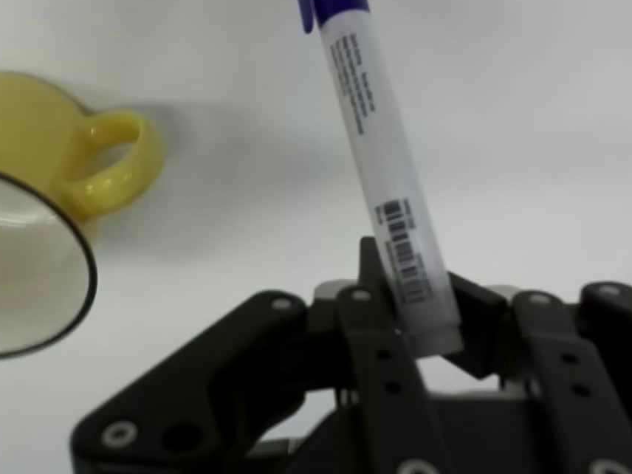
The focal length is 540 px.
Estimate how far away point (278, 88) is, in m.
0.27
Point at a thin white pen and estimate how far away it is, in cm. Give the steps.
Pixel: (383, 153)
Edges: (352, 153), (406, 137)
Apparent span = √((406 - 352)² + (153 - 137)²) = 56 px
True span ≈ 1.4 cm
Distance from the camera = focal length × true span / apparent span = 540 × 1.4 / 56 = 13.5 cm
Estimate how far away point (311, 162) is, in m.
0.30
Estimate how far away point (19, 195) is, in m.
0.27
